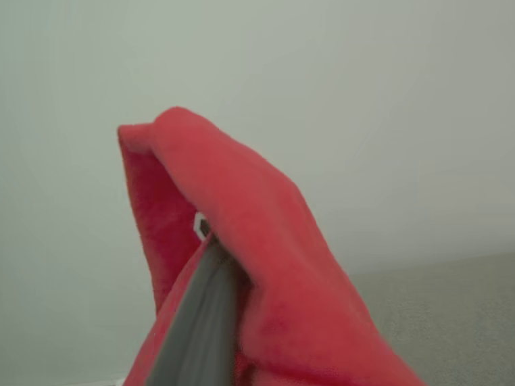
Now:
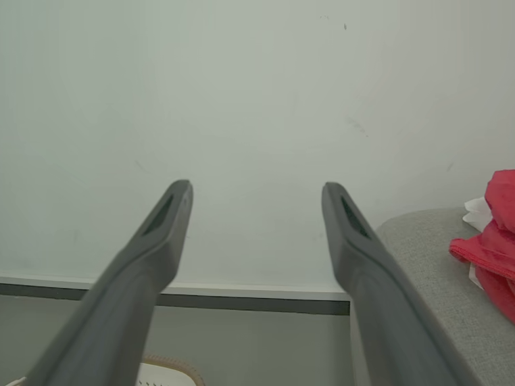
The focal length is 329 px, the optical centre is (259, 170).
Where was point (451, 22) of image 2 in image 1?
[285, 139]
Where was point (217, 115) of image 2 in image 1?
[82, 218]
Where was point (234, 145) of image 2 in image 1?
[101, 245]
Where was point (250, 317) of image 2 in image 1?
out of view
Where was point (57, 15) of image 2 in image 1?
out of view
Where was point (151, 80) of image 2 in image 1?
[11, 184]
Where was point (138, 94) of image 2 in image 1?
out of view
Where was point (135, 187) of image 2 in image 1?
out of view
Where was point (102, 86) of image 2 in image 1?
out of view
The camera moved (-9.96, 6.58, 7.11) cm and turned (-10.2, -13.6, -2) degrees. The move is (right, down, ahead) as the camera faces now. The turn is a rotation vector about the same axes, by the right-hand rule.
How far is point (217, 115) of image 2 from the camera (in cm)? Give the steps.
In image 1: (82, 218)
Lens distortion: small
Without the rotation = (82, 218) rotated by (10.2, 13.6, 2) degrees = (173, 153)
Shift in x = 173 - 217 = -44 px
Pixels from centre = 173 - 259 = -86 px
Depth = (focal length * move right - pixels from centre * move ahead) / shift = (329 * (-9.96) - (-86) * 7.11) / (-44) = (-3276.84 - (-611.46)) / (-44) = -2665.38 / (-44) = 60.6 cm
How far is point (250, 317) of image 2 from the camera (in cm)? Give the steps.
In image 1: out of view, so can't triangulate
Depth ≈ 75.4 cm
